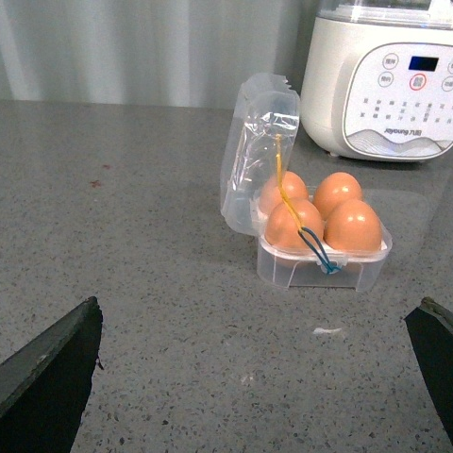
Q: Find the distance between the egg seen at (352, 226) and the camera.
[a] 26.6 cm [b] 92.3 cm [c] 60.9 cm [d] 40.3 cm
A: a
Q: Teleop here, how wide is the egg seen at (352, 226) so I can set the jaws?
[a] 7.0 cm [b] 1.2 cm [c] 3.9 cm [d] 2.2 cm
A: c
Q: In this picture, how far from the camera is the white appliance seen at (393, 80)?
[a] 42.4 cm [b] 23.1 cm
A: a
